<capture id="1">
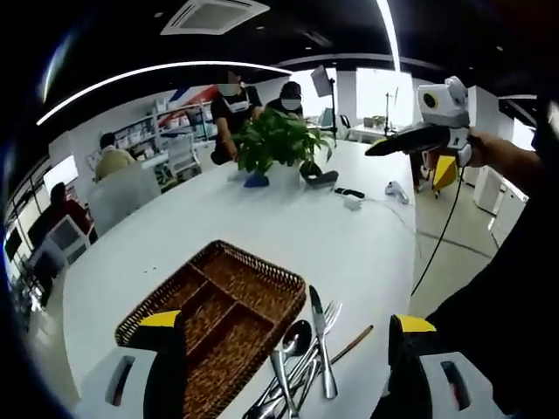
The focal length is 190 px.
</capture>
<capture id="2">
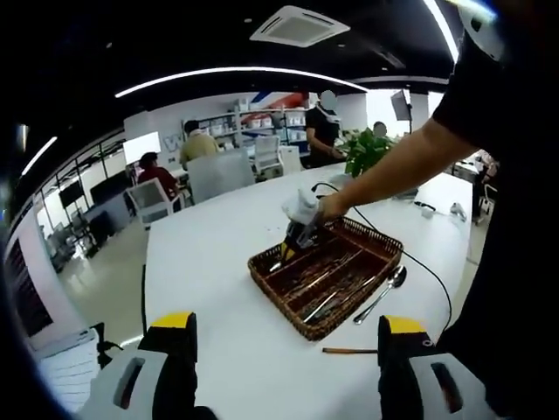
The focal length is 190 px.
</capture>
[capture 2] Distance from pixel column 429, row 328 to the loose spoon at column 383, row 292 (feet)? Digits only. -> 0.5
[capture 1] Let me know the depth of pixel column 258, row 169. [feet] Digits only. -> 2.2
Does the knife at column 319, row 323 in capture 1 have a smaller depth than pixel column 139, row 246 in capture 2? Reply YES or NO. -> YES
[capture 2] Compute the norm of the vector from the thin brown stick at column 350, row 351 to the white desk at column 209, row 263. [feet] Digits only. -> 1.4
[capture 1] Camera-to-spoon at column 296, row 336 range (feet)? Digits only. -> 0.8
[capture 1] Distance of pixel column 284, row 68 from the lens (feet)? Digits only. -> 13.2
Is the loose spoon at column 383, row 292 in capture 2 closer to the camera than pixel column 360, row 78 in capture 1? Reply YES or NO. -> YES
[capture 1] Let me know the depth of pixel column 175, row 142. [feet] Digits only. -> 6.7
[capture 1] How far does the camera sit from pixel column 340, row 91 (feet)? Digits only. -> 13.2
